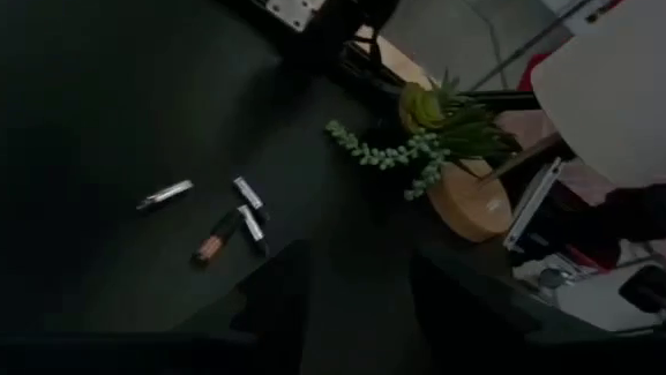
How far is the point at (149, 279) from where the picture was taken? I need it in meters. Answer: Roughly 0.250 meters from the viewpoint.
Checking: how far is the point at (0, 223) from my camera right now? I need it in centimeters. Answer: About 21.6 centimeters.
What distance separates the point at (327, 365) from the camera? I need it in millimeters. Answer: About 298 millimeters from the camera.
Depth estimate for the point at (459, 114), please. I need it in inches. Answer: The depth is 17.1 inches.
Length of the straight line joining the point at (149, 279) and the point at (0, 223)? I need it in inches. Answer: Somewhere around 3.6 inches.
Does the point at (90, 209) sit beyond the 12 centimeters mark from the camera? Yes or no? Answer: Yes
